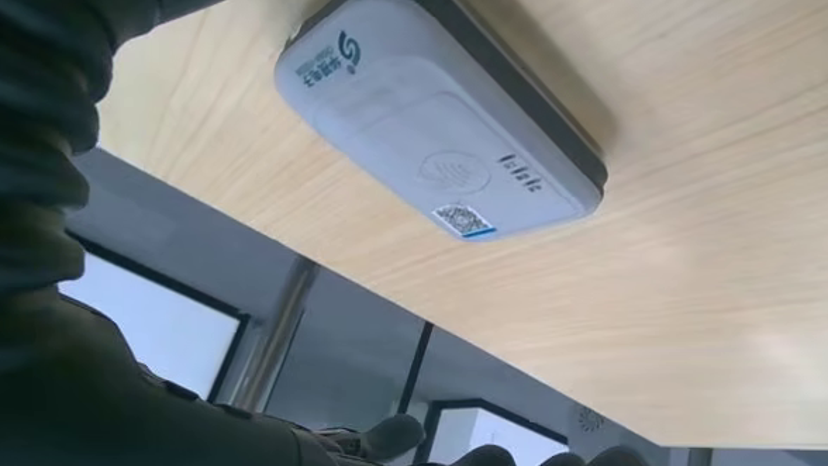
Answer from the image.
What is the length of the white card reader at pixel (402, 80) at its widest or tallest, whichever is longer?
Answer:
Around 12.3 centimeters.
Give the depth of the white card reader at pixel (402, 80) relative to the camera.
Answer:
Around 21.3 centimeters.
